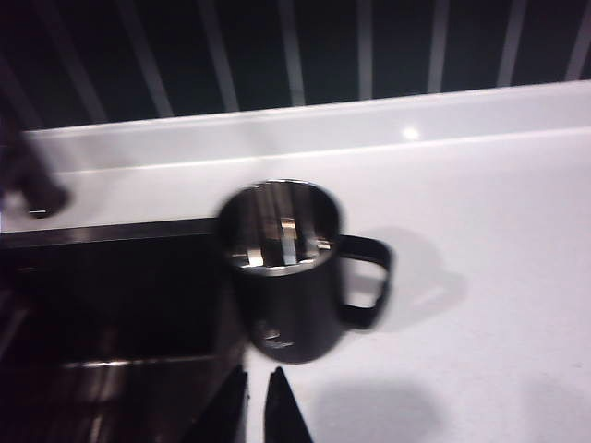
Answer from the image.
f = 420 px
How far back from the lens is the spot at (572, 134)? Reply in plain English.
=> I'd estimate 19.6 in.
Would you say the spot at (496, 53) or the spot at (524, 247) is farther from the camera? Reply in plain English.
=> That would be the spot at (496, 53).
Distance of the spot at (246, 166) from the lens? Reply in plain English.
=> The camera is 19.9 in from the spot at (246, 166).
Which is farther from the spot the photo was taken from, the spot at (387, 392) or the spot at (566, 222)? Reply in plain English.
=> The spot at (566, 222) lies farther out.
